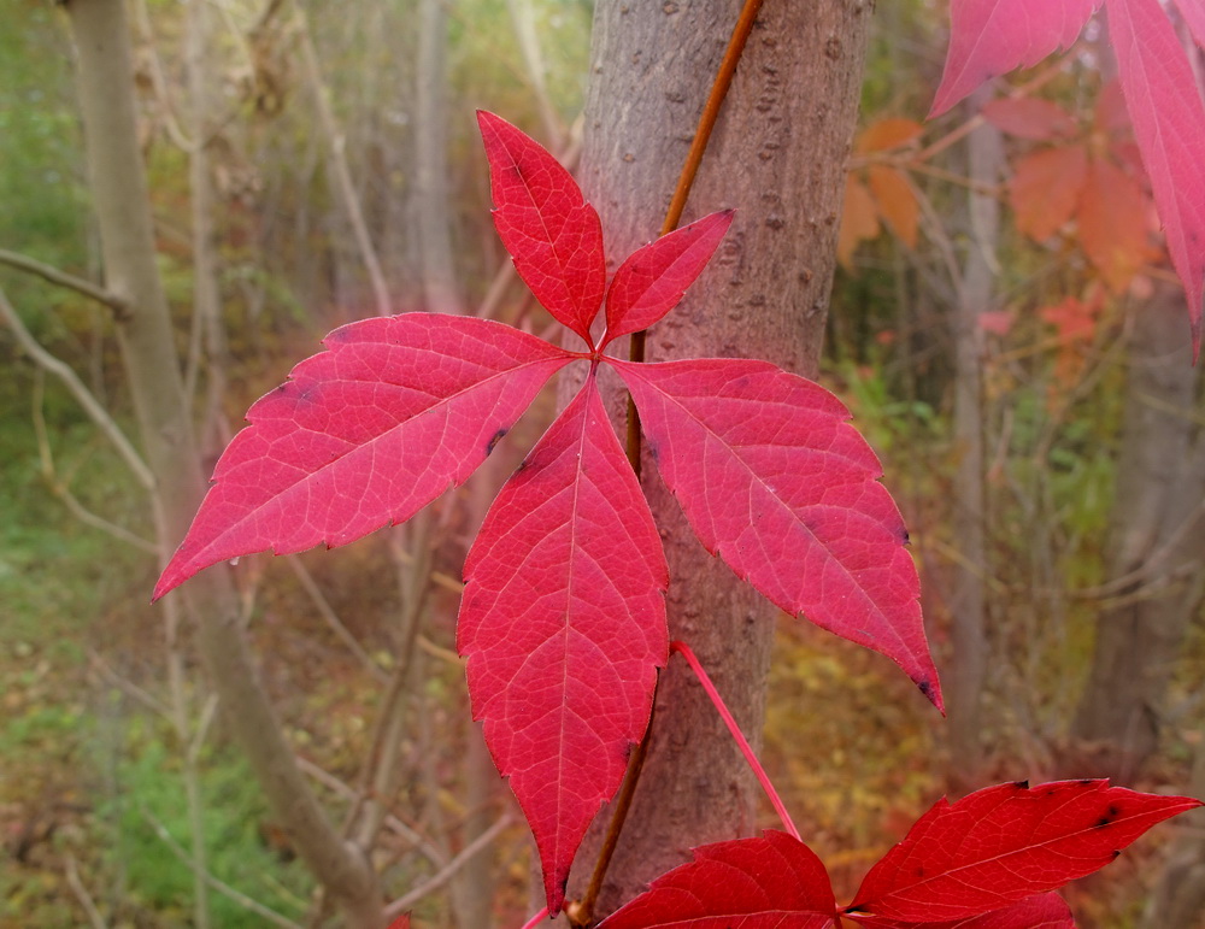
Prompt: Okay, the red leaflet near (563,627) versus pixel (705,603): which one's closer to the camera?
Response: red leaflet near (563,627)

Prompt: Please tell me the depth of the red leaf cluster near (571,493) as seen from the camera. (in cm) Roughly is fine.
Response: 17

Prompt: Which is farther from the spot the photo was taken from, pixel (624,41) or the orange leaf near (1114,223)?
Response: orange leaf near (1114,223)

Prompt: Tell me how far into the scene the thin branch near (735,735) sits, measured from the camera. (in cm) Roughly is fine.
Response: 19

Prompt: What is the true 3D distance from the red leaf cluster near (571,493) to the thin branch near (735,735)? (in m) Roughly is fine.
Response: 0.06

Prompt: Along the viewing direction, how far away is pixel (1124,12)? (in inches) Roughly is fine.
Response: 7

